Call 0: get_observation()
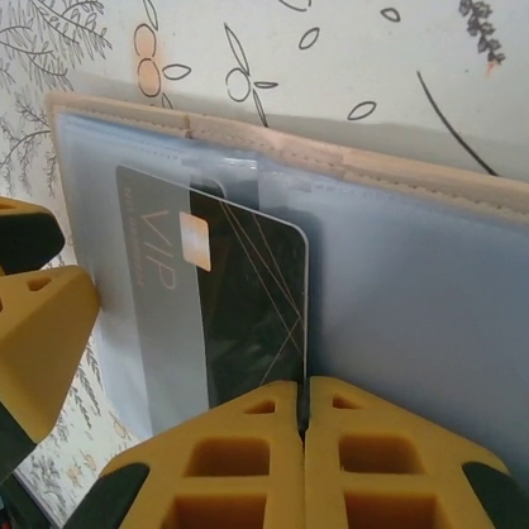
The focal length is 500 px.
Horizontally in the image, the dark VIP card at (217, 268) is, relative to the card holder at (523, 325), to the left.
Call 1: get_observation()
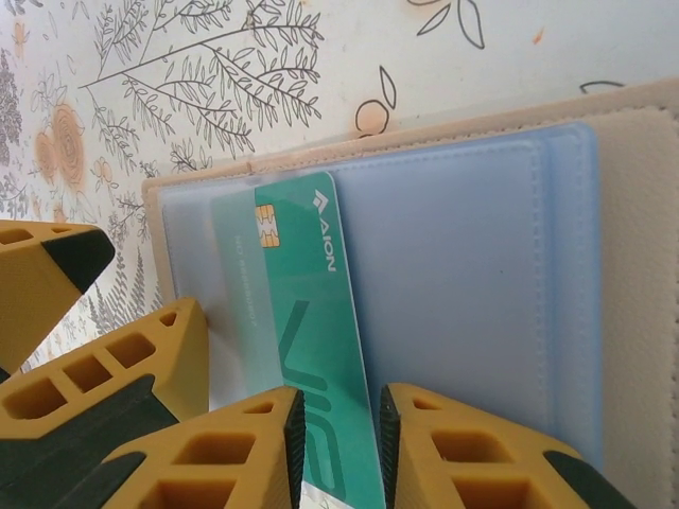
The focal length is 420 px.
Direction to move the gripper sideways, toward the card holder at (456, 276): right.
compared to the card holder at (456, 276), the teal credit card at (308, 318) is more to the left in this shot.
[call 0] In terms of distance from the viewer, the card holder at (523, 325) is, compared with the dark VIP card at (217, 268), closer.
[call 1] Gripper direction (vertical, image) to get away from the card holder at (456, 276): down.
